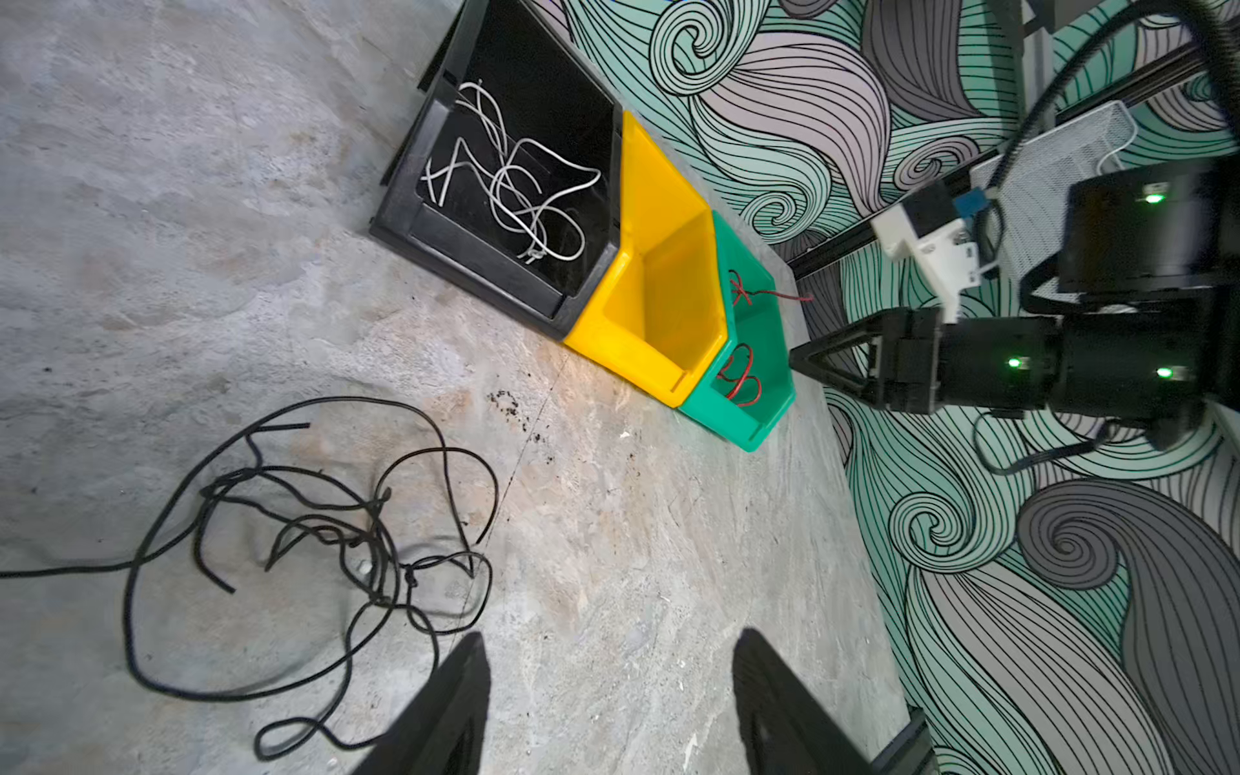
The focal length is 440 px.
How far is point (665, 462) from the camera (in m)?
0.368
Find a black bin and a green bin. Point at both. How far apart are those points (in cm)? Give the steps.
Black bin: at (506, 52), depth ~ 29.7 cm
Green bin: at (755, 324), depth ~ 46.5 cm
Gap in the image plane ~ 27.0 cm
Depth gap = 46.5 - 29.7 = 16.8 cm
Straight-line distance = sqrt(gap in the image plane**2 + depth gap**2) = sqrt(27.0**2 + 16.8**2) = 31.8 cm
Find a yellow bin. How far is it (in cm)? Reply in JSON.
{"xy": [651, 324], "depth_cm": 39.8}
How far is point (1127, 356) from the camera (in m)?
0.234
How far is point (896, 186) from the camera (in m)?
0.753
